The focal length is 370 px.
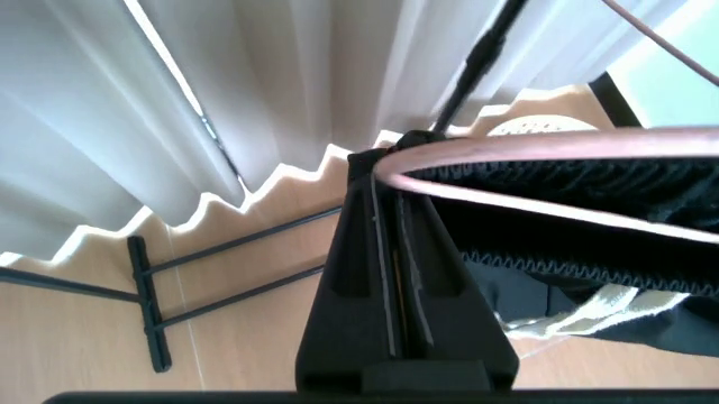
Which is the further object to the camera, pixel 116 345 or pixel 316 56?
pixel 116 345

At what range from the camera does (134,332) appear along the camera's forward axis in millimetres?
1059

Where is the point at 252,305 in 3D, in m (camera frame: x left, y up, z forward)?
(0.318, -0.313, 1.108)

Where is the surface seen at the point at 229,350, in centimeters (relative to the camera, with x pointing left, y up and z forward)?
(37.1, -43.2, 106.2)

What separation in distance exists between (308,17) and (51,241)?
977 mm

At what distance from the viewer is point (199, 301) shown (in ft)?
3.591

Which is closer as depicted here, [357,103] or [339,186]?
[357,103]

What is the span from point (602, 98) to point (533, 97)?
38.0 centimetres

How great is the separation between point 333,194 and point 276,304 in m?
0.401

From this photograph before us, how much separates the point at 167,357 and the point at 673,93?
1809 mm

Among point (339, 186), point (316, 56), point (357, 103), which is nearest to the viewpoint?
point (316, 56)

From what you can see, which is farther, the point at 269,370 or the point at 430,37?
the point at 269,370

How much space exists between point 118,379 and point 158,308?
21.1 cm

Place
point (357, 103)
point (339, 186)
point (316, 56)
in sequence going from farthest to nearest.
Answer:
1. point (339, 186)
2. point (357, 103)
3. point (316, 56)

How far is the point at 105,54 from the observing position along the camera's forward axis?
57.8 cm

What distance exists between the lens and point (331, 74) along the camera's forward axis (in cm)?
86.3

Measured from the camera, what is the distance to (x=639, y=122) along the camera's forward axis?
1.355 metres

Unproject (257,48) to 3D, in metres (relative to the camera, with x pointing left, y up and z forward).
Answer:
(0.195, 0.304, 0.715)

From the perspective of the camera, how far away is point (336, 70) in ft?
2.795

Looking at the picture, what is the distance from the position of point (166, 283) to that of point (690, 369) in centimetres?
165.9

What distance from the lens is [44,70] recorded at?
1.800 feet

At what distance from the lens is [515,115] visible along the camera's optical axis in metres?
1.374

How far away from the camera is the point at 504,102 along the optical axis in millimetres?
1267
